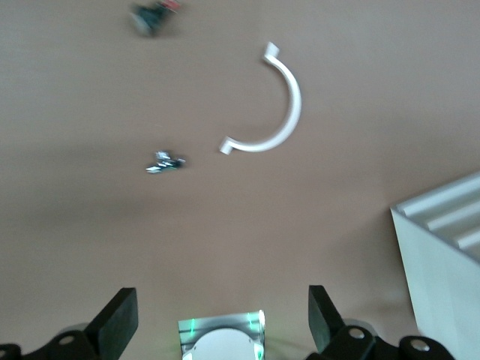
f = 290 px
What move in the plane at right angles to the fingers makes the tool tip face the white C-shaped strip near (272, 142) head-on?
right: 0.063 m and up: 0.103 m
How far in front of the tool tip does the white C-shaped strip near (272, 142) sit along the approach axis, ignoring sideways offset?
~0.356 m
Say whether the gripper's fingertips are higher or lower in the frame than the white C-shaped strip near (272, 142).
lower
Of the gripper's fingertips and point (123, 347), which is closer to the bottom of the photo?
point (123, 347)
